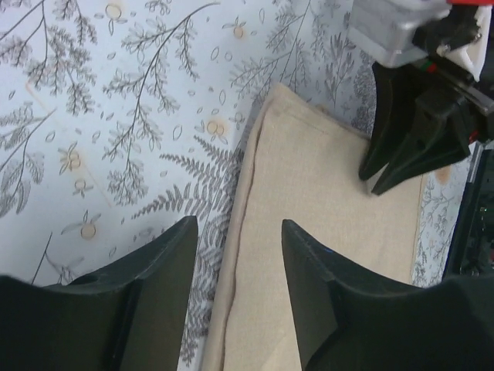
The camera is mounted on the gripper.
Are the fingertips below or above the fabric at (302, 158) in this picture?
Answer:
below
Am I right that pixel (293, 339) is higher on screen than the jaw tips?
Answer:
no
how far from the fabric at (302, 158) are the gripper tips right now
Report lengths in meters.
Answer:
0.130
